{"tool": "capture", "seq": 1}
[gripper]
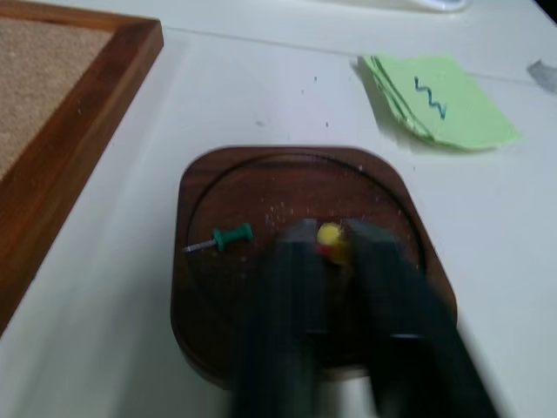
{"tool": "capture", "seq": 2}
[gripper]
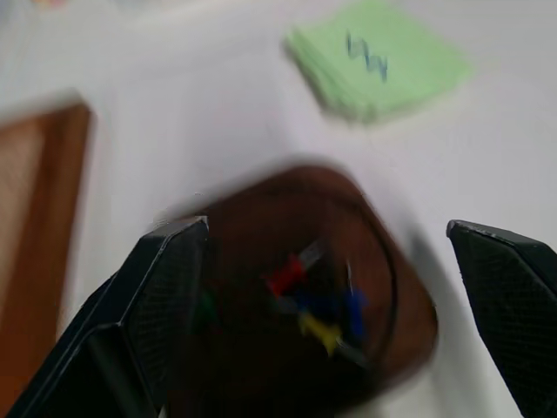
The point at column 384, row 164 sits 14.9 centimeters from the camera.
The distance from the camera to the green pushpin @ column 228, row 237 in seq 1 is 11.6 centimeters.
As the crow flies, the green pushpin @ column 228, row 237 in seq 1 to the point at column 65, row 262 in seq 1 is 5.4 centimeters.
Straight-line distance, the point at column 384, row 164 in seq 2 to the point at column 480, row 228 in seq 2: 6.5 centimeters.
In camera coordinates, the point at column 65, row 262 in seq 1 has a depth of 11.3 centimeters.
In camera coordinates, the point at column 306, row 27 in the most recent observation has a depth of 19.8 centimeters.
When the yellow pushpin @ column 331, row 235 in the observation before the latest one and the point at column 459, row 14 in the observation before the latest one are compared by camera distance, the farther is the point at column 459, row 14 in the observation before the latest one.
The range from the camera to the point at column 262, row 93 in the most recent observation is 19.4 centimeters.
